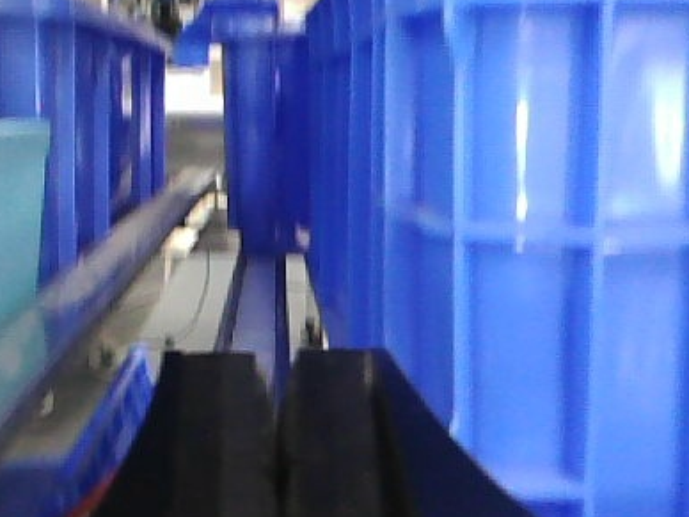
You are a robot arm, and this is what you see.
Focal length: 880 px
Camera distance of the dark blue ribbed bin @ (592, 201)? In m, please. 0.201 meters.
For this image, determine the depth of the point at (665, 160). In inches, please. Roughly 8.1 inches from the viewpoint.
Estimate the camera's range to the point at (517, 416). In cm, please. Roughly 21.6 centimeters from the viewpoint.
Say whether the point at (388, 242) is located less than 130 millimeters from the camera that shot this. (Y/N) N
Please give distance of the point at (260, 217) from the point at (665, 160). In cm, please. Looks like 47.5 centimeters.
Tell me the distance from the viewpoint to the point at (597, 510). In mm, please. Maybe 219 millimeters.
